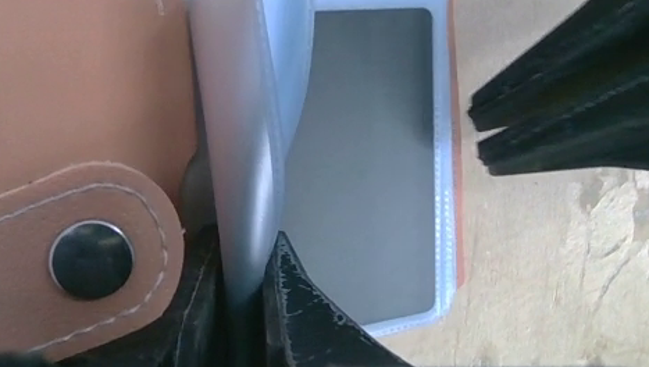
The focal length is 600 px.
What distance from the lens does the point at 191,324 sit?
0.085m

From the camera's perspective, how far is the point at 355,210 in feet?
0.533

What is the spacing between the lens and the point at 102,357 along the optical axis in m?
0.073

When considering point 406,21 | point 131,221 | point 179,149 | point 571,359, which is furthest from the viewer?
point 571,359

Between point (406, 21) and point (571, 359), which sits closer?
point (406, 21)

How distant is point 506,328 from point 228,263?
0.531ft

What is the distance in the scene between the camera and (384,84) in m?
0.158

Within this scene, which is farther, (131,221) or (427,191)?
(427,191)

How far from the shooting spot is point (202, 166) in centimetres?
12.2

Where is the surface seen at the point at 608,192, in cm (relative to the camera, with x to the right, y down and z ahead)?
(12.0, 0.3, 26.5)

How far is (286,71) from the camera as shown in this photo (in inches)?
4.49

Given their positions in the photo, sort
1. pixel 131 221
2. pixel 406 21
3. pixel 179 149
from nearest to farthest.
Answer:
pixel 131 221
pixel 179 149
pixel 406 21

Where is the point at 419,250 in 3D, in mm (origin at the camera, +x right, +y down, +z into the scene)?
(26, 19, 173)

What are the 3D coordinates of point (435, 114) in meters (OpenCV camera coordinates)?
(0.030, -0.019, 0.168)

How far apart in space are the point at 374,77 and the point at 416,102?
0.051 ft

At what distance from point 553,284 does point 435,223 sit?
0.342 feet

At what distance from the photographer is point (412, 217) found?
6.72 inches

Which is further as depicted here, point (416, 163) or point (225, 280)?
point (416, 163)

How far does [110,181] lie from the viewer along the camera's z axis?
0.308ft

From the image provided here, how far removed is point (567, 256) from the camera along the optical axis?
0.839ft

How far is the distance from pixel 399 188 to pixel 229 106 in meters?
0.072

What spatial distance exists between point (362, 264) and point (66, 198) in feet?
0.306
